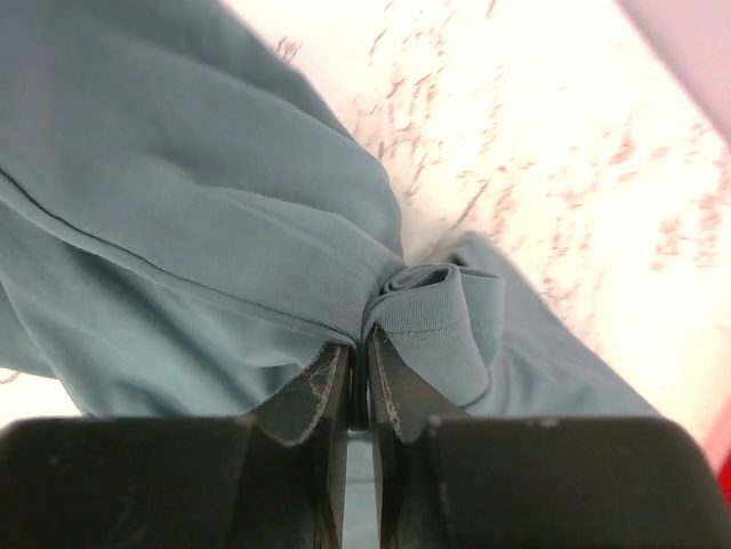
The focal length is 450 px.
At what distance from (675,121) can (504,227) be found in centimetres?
18.9

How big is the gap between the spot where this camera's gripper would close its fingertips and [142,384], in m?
0.124

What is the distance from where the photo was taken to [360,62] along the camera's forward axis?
0.931 feet

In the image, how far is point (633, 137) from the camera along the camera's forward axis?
13.65 inches

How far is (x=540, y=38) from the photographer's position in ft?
1.066

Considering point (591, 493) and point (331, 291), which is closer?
point (591, 493)

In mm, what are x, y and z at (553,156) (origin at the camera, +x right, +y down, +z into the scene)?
(139, -87, 324)

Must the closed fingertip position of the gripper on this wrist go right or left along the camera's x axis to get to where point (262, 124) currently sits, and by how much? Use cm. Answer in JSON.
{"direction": "left", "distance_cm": 3.9}

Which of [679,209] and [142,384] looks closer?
[142,384]

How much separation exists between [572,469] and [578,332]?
328 mm

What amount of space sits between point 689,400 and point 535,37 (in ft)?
1.011

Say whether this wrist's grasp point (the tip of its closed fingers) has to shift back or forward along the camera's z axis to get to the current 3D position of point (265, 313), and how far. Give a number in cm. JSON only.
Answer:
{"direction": "back", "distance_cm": 1.9}

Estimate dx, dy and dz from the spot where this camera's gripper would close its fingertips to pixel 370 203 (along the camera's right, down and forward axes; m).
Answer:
(0.005, -0.052, 0.047)

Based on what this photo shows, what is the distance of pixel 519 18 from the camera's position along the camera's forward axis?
0.320 meters

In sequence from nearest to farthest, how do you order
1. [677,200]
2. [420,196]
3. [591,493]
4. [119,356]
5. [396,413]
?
[591,493] → [396,413] → [119,356] → [420,196] → [677,200]

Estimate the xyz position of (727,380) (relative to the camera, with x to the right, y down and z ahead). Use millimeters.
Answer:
(302, 87, 367)

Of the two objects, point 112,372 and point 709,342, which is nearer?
point 112,372

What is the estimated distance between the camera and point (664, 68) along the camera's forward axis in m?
0.359

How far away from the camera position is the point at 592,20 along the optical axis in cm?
33.9

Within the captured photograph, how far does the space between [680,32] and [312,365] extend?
1.312 feet

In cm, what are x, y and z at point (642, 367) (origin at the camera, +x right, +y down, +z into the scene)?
(21.5, 7.1, 34.2)

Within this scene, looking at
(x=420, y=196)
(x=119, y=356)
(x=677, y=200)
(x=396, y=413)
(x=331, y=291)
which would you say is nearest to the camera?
(x=396, y=413)

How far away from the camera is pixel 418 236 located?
0.955ft

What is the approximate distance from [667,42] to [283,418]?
425mm

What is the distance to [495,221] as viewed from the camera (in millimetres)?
308

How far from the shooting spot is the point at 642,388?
1.118ft

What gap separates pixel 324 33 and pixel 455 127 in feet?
0.338
